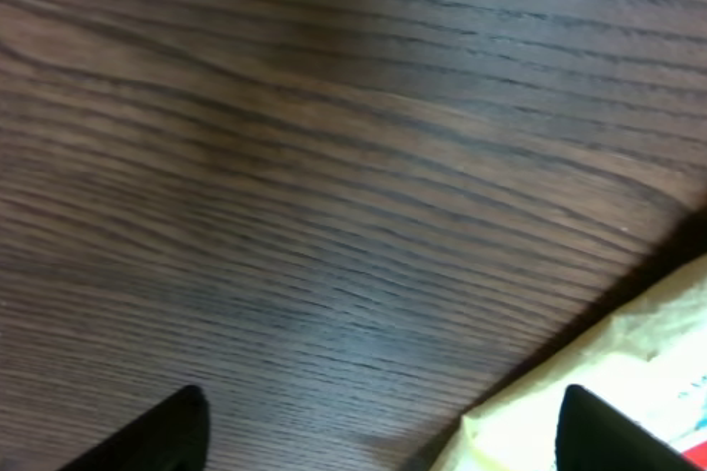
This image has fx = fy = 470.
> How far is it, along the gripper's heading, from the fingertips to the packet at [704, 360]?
1.4in.
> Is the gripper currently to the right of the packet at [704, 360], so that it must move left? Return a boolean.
False
